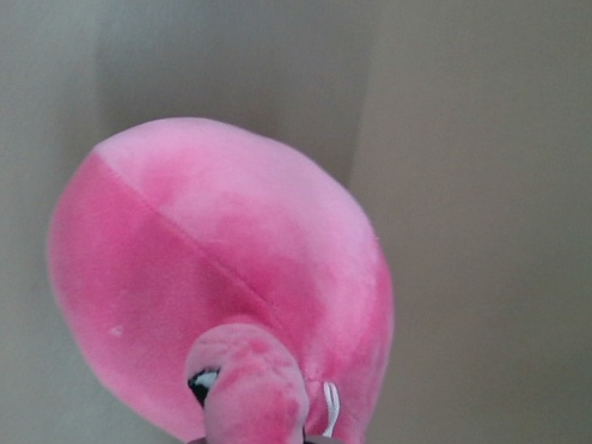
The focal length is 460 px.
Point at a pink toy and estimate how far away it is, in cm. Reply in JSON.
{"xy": [219, 271], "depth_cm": 16.3}
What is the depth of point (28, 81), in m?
0.270
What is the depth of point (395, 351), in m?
0.430
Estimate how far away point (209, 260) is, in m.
0.164
